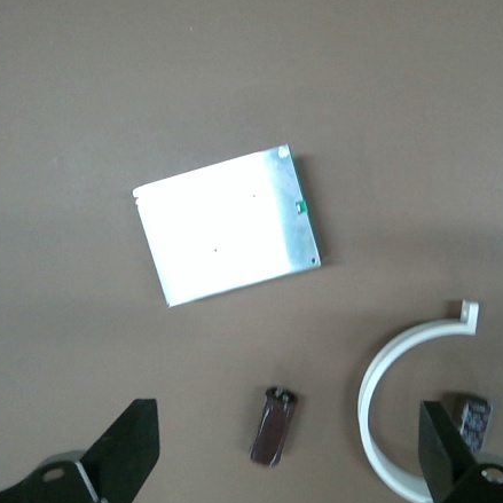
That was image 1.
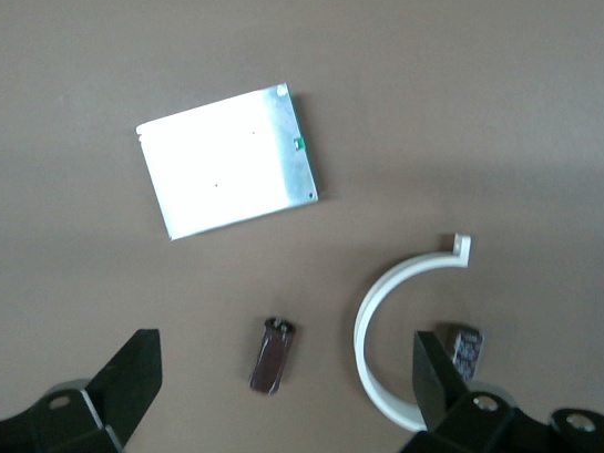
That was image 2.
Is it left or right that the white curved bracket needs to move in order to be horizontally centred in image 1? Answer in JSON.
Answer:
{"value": "left"}
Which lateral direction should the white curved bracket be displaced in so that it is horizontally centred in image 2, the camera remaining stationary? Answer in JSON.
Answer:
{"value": "left"}
